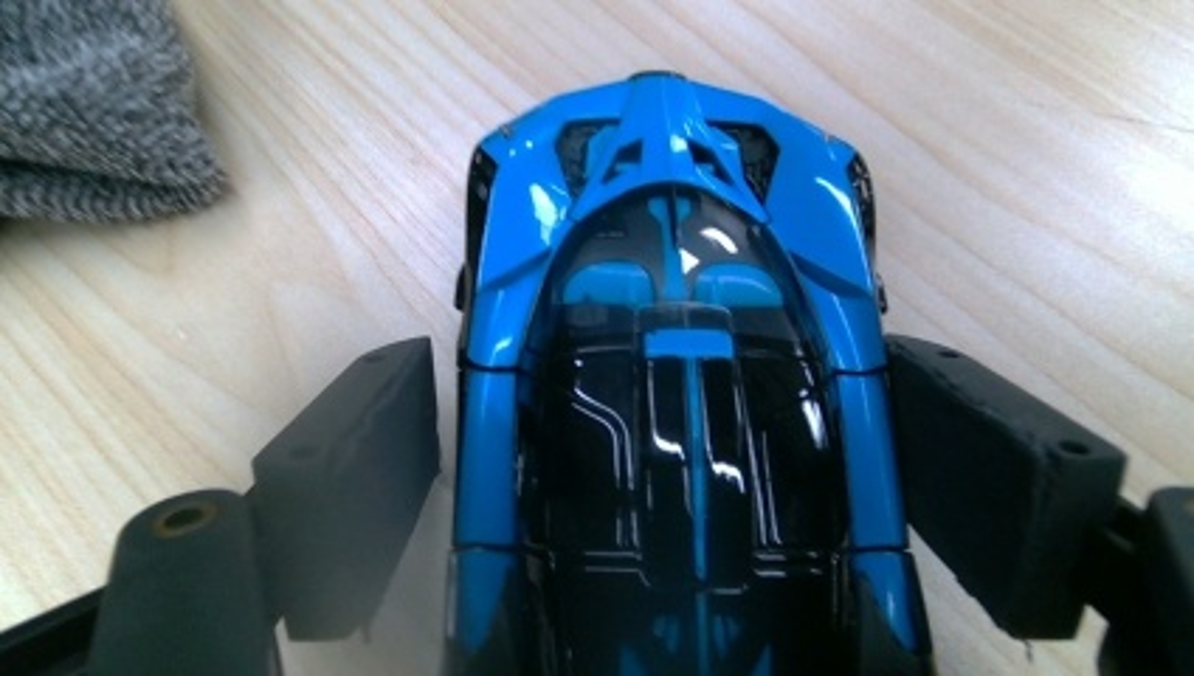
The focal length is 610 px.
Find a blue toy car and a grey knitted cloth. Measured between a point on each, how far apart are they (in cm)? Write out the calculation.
Blue toy car: pixel (682, 542), depth ≈ 6.3 cm
Grey knitted cloth: pixel (105, 150), depth ≈ 11.0 cm
Gap in the image plane ≈ 11.2 cm
Depth gap = 11.0 - 6.3 = 4.7 cm
Straight-line distance = √(gap in the image plane² + depth gap²) = √(11.2² + 4.7²) = 12.1 cm
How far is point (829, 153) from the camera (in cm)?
9.0
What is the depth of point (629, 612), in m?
0.06
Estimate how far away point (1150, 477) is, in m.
0.11
